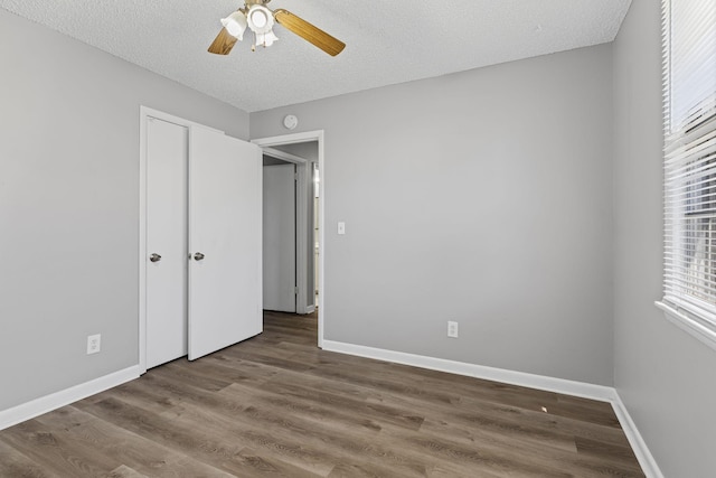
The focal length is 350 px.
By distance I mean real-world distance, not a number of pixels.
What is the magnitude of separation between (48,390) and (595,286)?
375 centimetres

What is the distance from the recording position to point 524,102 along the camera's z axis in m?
2.66

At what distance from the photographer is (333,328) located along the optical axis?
345 cm

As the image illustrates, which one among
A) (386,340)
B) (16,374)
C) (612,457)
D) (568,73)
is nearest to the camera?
(612,457)

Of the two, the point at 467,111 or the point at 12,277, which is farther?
the point at 467,111

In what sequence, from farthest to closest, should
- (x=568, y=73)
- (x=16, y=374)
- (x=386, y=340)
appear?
(x=386, y=340), (x=568, y=73), (x=16, y=374)

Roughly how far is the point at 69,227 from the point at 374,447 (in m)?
2.43

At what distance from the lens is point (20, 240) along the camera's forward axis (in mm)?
2148

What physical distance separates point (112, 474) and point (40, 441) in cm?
63

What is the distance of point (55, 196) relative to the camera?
231 centimetres

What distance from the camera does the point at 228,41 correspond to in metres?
1.90

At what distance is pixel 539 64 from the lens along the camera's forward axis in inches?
103

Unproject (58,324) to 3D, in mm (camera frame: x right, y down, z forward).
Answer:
(-1997, 567, 2330)

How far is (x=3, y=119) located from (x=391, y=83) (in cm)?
271

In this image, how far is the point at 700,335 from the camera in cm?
118

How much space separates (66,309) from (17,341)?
0.30m

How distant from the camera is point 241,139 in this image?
3826 mm

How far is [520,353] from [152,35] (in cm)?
349

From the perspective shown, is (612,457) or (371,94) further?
(371,94)

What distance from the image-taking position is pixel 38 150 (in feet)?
7.34

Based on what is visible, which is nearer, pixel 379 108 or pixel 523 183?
pixel 523 183

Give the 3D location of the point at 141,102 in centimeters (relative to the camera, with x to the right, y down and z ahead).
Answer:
(-176, -111, 283)

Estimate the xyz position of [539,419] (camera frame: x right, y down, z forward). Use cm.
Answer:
(113, 112, 218)
